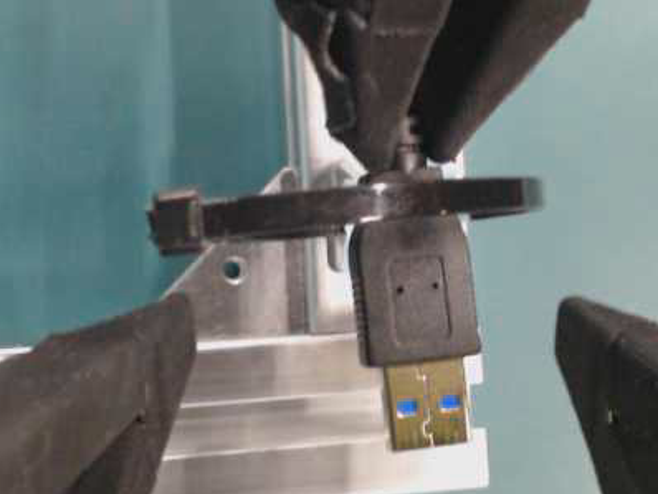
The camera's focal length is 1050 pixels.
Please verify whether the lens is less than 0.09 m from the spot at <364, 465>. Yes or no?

no

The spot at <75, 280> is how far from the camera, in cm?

~20.5 cm

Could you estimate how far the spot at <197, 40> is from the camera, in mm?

~211 mm

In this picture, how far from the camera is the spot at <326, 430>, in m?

~0.184 m

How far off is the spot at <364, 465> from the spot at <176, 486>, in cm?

~3.3 cm

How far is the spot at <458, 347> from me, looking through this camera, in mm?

~146 mm

